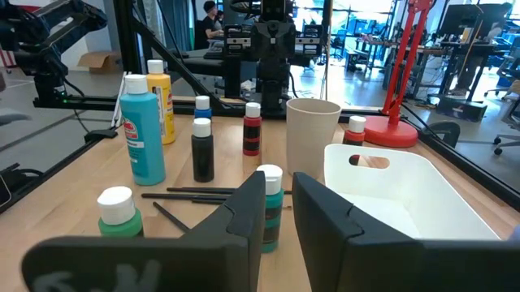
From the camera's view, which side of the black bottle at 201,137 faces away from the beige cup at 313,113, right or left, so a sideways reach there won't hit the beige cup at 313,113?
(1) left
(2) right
(1) left
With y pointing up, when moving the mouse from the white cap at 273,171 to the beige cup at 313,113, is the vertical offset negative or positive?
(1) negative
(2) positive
(2) positive
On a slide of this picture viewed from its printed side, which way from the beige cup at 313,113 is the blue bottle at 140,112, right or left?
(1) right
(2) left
(2) left
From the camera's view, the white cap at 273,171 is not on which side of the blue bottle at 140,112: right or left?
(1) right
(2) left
(2) left
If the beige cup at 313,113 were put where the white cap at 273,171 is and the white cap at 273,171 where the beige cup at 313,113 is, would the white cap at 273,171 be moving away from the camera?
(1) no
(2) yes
(2) yes
